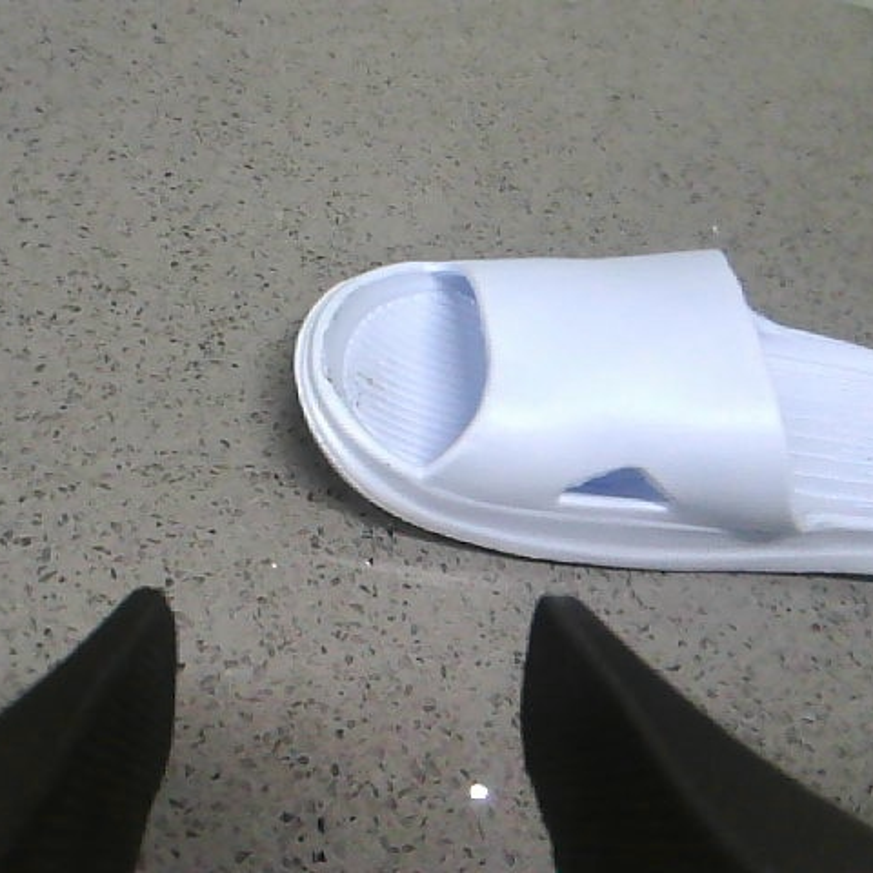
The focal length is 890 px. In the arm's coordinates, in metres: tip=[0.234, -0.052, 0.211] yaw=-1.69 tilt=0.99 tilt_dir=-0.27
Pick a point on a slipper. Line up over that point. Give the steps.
Slipper: at (602, 410)
Where the gripper would land: (237, 814)
Offset right in the picture: about 0.079 m
Offset up in the picture: about 0.091 m
Picture right, in the arm's axes = (cos(yaw), sin(yaw)) = (cos(-1.69), sin(-1.69)) = (-0.119, -0.993)
Picture up, in the arm's axes = (-sin(yaw), cos(yaw)) = (0.993, -0.119)
Move = offset right * picture right + offset up * picture up = 0.079 * (-0.119, -0.993) + 0.091 * (0.993, -0.119) = (0.081, -0.089) m
Target = tip + move = (0.234, -0.052) + (0.081, -0.089) = (0.315, -0.141) m
Length of the move = sqrt(0.081^2 + (-0.089)^2) = 0.120 m
Lined up before moving (within 0.02 m)? 0.120 >= 0.02, so no
